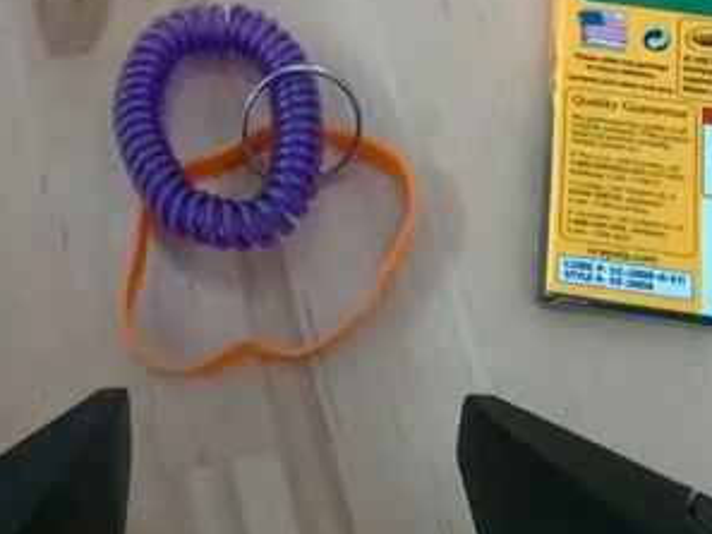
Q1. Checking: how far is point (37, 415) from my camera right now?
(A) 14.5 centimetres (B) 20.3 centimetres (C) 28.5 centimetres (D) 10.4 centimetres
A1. A

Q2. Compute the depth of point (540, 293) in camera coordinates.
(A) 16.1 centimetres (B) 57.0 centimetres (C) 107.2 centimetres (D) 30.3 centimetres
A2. A

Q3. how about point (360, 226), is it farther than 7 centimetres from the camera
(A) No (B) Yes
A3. B

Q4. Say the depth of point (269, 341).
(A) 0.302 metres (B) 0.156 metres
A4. B

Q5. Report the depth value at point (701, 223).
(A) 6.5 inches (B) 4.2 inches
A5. A

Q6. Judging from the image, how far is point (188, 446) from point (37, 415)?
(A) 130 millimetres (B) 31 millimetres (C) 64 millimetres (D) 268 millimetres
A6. B

